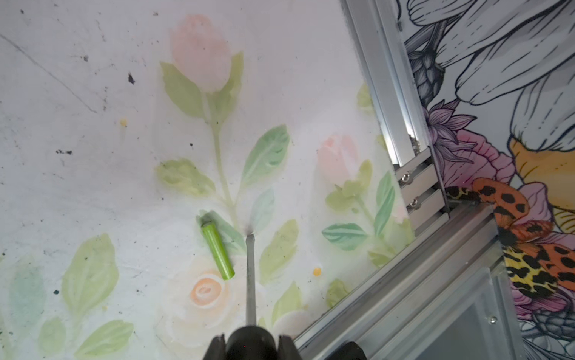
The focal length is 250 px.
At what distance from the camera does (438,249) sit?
0.292 m

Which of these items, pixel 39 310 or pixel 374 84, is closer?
pixel 39 310

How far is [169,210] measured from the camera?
169 mm

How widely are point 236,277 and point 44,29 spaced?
0.193 meters

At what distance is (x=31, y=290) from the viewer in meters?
0.133

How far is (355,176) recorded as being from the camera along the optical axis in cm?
23.9

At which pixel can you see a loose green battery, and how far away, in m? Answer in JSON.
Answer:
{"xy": [216, 249], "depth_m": 0.180}

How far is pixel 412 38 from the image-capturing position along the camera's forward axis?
303 millimetres

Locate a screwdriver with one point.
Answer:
(250, 275)

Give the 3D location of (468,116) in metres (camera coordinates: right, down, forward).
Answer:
(0.182, -0.058, 0.299)

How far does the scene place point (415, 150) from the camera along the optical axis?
29.3 cm

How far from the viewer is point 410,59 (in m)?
0.313

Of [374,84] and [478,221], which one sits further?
[478,221]

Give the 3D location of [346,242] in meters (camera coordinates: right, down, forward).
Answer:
(0.052, 0.055, 0.239)

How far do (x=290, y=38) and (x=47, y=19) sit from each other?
0.507ft

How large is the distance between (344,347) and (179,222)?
0.193 metres

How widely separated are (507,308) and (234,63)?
428 mm

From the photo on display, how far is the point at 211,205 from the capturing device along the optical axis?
7.19 inches

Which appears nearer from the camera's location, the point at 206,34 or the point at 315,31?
the point at 206,34
